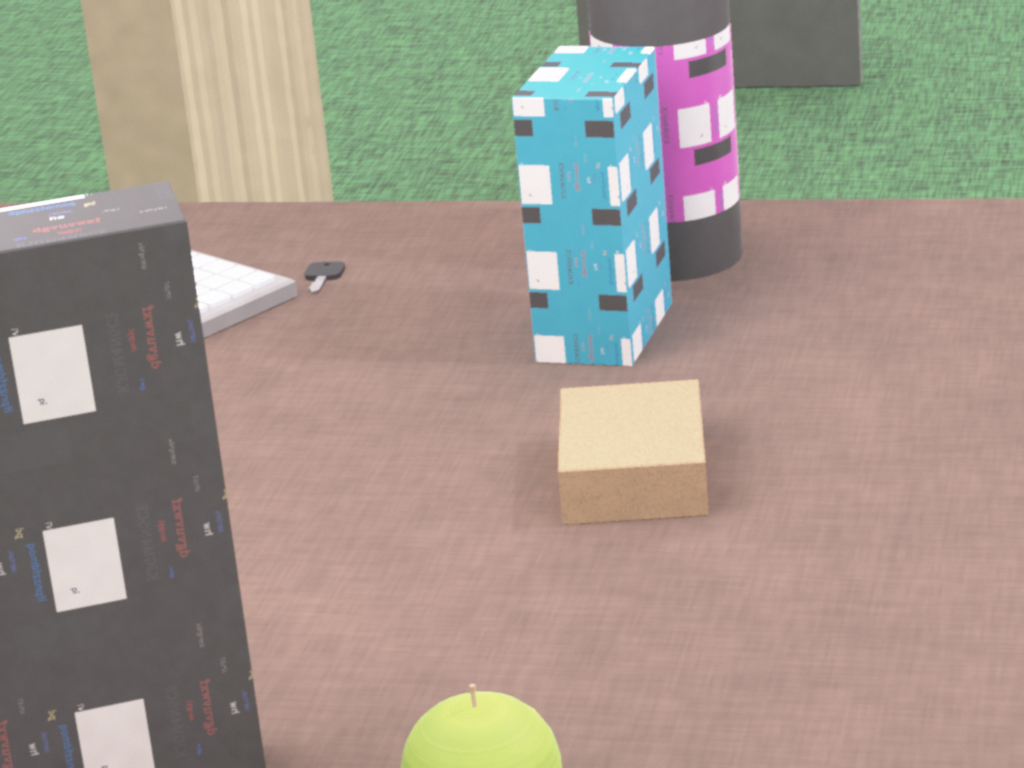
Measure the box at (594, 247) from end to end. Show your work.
Real size ≈ 19.1 cm
Endpoints: (581, 47), (603, 364)
Apparent size = √((603 − 581)² + (364 − 47)²) = 318 px
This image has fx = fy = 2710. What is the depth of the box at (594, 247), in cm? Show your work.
Distance from the camera = focal length × real size / apparent size = 2710 × 19.1 / 318 = 162.8 cm
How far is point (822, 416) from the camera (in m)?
1.517
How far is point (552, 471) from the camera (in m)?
1.483
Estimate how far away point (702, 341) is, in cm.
162.8
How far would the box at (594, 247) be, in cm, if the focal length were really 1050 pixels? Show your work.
Distance from the camera = focal length × real size / apparent size = 1050 × 19.1 / 318 = 63.1 cm
